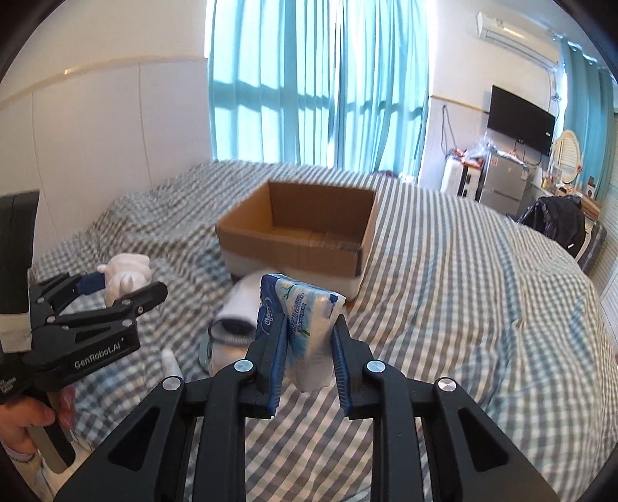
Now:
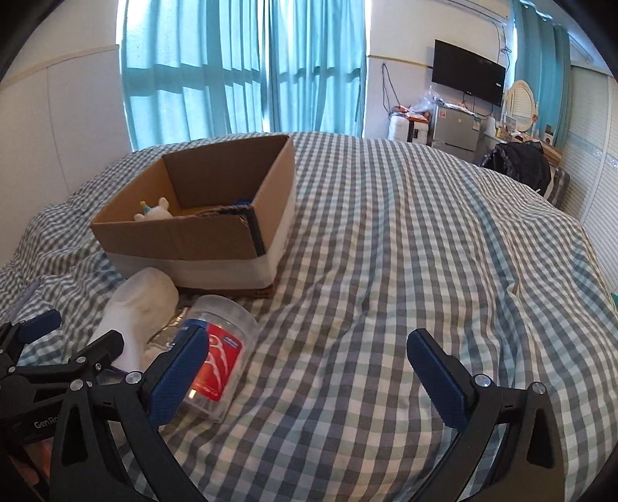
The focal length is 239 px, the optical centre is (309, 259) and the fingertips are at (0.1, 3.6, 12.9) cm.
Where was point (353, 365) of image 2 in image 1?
[403, 352]
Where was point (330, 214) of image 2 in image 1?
[395, 253]
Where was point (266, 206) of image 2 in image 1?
[366, 247]
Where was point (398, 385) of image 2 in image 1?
[428, 369]
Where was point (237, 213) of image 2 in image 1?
[352, 251]
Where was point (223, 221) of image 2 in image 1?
[340, 252]
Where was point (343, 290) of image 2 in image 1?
[400, 308]
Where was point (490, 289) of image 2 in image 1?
[499, 322]
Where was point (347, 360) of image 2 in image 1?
[400, 349]
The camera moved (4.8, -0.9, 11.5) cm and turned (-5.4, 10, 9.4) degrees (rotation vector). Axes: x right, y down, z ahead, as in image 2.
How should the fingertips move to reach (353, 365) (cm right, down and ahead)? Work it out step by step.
In image 1: (403, 352)
Lens distortion: large, but it has little effect on this depth
Without the rotation = (403, 352) rotated by (5.4, -10, -9.4) degrees = (367, 311)
Disparity in y = 311 - 365 = -54 px
Pixels from centre = 311 - 259 = 52 px
Depth = (focal length * move down - pixels from centre * move ahead) / disparity = (239 * (-0.9) - 52 * 11.5) / (-54) = (-215.1 - 598) / (-54) = -813.1 / (-54) = 15.1 cm
Right of the camera: about 3.0 cm
Down from the camera: about 7.3 cm
Offset = (right, down, depth) - fingertips = (3.0, 7.3, 15.1) - (0.1, 3.6, 12.9) = (2.9, 3.7, 2.2) cm
Between the fingers? no
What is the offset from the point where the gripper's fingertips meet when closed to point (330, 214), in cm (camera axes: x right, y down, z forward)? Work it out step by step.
In image 1: (395, 253)
Lens distortion: too large to triangulate
Estimated depth: about 33.1 cm
Right of the camera: about 3.0 cm
Down from the camera: about -6.4 cm
Offset = (right, down, depth) - fingertips = (3.0, -6.4, 33.1) - (0.1, 3.6, 12.9) = (2.9, -10.0, 20.2) cm
Between the fingers? no
